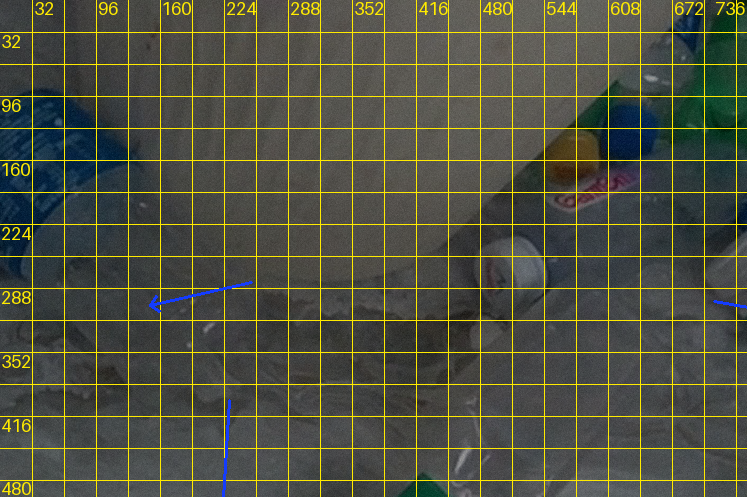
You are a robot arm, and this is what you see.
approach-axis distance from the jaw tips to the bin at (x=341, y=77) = 166 mm.
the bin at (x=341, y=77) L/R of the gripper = Left.
